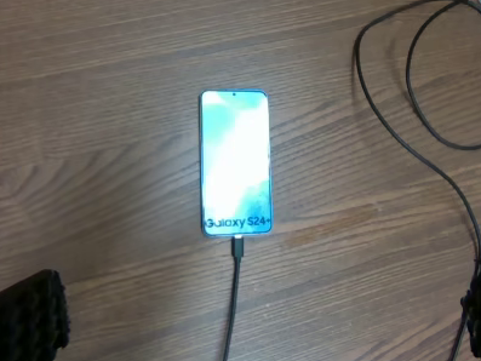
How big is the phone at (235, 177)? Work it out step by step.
Physical size ≈ 15.8 cm
Edge pixels: (233, 89), (237, 234)
Size in pixels = sqrt((237 - 233)^2 + (234 - 89)^2) = 145 px
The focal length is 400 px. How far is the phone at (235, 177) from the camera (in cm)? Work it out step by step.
Depth = focal length * physical size / size in pixels = 400 * 15.8 / 145 = 43.6 cm
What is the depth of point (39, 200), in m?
0.394
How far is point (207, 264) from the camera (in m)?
0.419
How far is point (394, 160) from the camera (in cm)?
47.8
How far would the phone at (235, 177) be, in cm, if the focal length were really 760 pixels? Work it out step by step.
Depth = focal length * physical size / size in pixels = 760 * 15.8 / 145 = 82.8 cm
